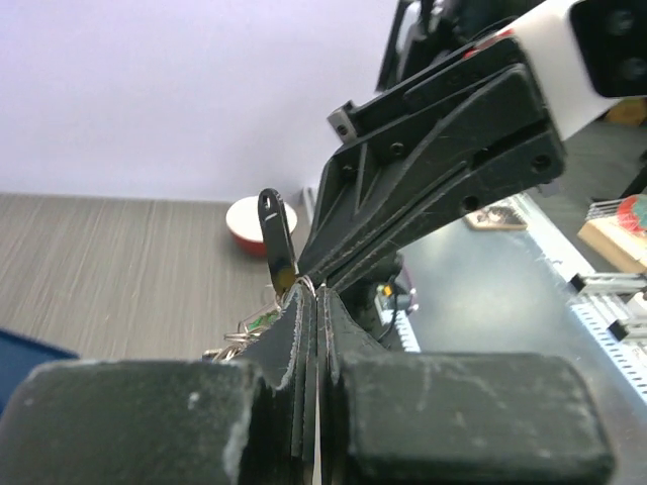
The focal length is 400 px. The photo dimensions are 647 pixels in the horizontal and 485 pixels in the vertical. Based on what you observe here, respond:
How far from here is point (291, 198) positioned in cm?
88.0

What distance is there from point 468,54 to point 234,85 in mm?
608

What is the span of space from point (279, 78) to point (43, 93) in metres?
0.390

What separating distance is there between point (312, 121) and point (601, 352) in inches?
25.73

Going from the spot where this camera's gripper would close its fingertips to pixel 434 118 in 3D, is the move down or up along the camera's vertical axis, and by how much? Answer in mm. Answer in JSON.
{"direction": "up", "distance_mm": 74}

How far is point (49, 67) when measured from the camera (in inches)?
24.53

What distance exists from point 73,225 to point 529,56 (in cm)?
72.5

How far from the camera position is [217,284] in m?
0.629

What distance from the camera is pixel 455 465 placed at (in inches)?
1.15

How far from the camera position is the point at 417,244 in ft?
2.607

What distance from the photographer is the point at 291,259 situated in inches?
6.34

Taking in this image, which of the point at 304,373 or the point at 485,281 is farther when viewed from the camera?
the point at 485,281

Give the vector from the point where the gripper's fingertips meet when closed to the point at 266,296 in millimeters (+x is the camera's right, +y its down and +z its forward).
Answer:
(-88, 64, 480)

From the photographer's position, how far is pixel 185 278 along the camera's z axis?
2.062 feet

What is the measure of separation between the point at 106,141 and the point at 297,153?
14.02 inches

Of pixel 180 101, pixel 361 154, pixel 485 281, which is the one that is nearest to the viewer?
pixel 361 154

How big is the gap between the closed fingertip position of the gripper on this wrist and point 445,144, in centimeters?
7.9

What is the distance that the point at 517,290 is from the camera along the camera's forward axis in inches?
29.17

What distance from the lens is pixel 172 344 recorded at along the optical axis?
1.762 feet

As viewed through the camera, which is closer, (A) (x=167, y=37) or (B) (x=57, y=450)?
(B) (x=57, y=450)

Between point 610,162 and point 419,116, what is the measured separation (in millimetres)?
4197

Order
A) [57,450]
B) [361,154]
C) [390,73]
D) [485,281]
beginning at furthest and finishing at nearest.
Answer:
1. [485,281]
2. [390,73]
3. [361,154]
4. [57,450]

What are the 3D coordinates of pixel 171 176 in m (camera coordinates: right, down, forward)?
(-0.306, -0.137, 0.791)

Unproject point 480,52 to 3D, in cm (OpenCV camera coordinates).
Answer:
(6.3, -7.8, 15.9)

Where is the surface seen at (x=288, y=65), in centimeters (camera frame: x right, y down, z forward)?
(-6.3, -31.4, 69.1)

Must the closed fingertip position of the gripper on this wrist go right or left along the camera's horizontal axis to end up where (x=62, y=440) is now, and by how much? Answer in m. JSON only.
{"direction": "left", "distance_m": 0.017}
